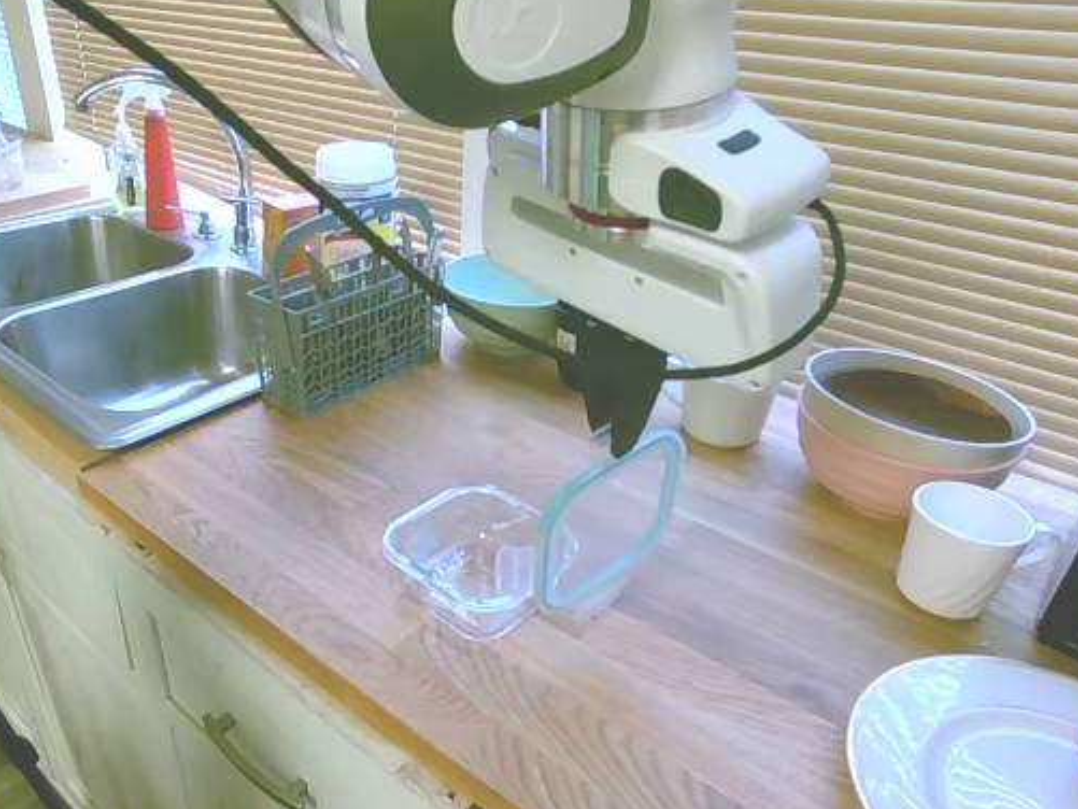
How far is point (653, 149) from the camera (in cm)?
35.8
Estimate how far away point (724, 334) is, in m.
0.395
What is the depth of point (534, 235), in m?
0.472
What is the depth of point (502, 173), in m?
0.469
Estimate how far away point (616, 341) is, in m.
0.468
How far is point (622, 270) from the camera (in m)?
0.429
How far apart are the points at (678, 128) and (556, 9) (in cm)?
8.9
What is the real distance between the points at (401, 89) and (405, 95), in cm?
0.3
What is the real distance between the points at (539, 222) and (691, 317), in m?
0.105
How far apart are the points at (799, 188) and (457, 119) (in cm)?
14.5
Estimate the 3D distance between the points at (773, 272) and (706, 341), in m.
0.056
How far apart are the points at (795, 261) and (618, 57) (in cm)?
11.6
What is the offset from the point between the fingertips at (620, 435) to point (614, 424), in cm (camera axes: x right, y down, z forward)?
-0.8, -0.7, -1.7
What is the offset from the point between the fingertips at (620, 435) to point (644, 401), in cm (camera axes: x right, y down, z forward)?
0.7, -2.0, -3.0
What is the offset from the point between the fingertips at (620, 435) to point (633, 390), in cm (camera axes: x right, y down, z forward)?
-0.4, -2.6, -4.5
